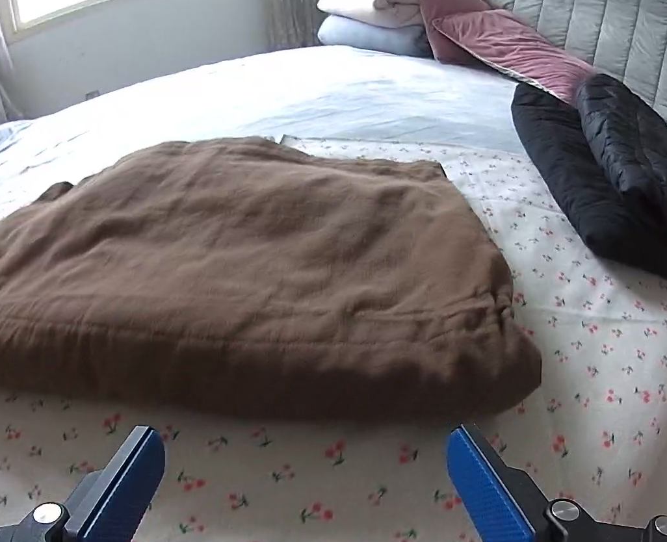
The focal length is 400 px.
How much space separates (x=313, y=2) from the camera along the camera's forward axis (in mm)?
2171

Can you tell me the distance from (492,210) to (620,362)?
24.2 centimetres

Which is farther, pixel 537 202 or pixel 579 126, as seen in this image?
pixel 579 126

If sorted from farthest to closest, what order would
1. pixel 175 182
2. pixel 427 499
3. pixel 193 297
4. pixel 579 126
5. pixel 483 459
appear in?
1. pixel 579 126
2. pixel 175 182
3. pixel 193 297
4. pixel 427 499
5. pixel 483 459

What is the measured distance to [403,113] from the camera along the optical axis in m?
0.767

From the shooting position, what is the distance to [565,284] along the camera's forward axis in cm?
35.6

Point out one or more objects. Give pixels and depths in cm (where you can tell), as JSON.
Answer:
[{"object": "black puffer jacket", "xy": [643, 188], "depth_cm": 34.5}, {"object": "grey headboard", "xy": [631, 26]}]

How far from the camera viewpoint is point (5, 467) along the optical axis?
18.8 cm

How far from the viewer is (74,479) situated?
193mm

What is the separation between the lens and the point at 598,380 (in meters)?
0.263

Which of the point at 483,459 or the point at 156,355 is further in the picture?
the point at 156,355

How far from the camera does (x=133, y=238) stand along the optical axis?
325 millimetres

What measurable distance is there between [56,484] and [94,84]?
2.359 m

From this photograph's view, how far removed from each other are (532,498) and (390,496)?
0.151 m

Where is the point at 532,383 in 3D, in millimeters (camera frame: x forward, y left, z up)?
(216, -122, -65)

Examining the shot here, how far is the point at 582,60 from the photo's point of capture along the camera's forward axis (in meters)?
1.178

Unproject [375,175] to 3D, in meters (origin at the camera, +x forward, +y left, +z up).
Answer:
(0.460, -0.049, 0.112)

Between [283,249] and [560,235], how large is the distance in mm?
330
